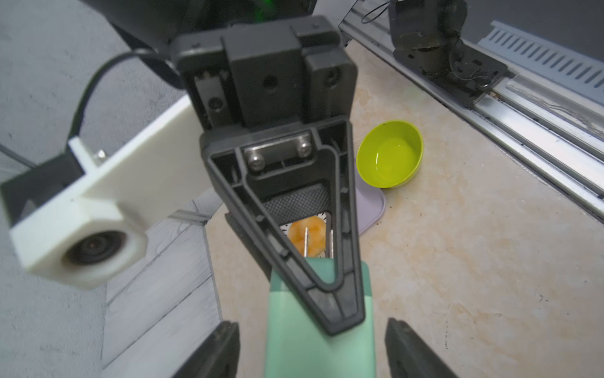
Which has the larger depth value, point (223,354) or point (437,139)?
point (437,139)
Which has the larger depth value, point (279,98) or point (223,278)?
point (223,278)
Which has the larger depth value, point (552,262) or point (528,148)?
point (528,148)
For the log: distance between point (552,262) and point (223,354) in cm? No need to be exact. Leave out the unit.
38
At what distance from the camera does point (43,243) appear in cm? No need to be exact. Leave out the unit.
8
Any idea how far point (43,243) is from point (528,148) in cm? No need to be exact. Leave out the unit.
47
For the log: distance between point (223,278) and point (279,98) in cm? No need to be exact. Leave out the unit.
66
